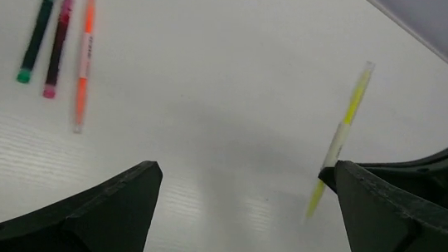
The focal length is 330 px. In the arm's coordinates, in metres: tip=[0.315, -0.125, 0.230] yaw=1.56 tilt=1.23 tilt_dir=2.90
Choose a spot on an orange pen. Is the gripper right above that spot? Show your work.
Orange pen: pixel (90, 8)
Going straight down, the gripper lands at: (137, 197)
Error right in the image ≈ -0.068 m
Error up in the image ≈ 0.189 m
Image right, in the arm's axes = (cos(yaw), sin(yaw)) = (cos(1.56), sin(1.56)) = (0.011, 1.000)
Image up, in the arm's axes = (-sin(yaw), cos(yaw)) = (-1.000, 0.011)
Move = error right × image right + error up × image up = -0.068 × (0.011, 1.000) + 0.189 × (-1.000, 0.011) = (-0.190, -0.066) m
New position = tip + move = (0.315, -0.125) + (-0.190, -0.066) = (0.125, -0.191) m
Length of the move = √((-0.190)² + (-0.066)²) = 0.201 m
Lined up (within 0.02 m)? 0.201 ≥ 0.02, so no
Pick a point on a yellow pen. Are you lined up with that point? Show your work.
Yellow pen: pixel (343, 130)
Going straight down, the gripper lands at: (137, 197)
Error right in the image ≈ 0.127 m
Error up in the image ≈ 0.049 m
Image right, in the arm's axes = (cos(yaw), sin(yaw)) = (cos(1.56), sin(1.56)) = (0.011, 1.000)
Image up, in the arm's axes = (-sin(yaw), cos(yaw)) = (-1.000, 0.011)
Move = error right × image right + error up × image up = 0.127 × (0.011, 1.000) + 0.049 × (-1.000, 0.011) = (-0.048, 0.128) m
New position = tip + move = (0.315, -0.125) + (-0.048, 0.128) = (0.267, 0.003) m
Length of the move = √((-0.048)² + 0.128²) = 0.137 m
Lined up (within 0.02 m)? 0.137 ≥ 0.02, so no
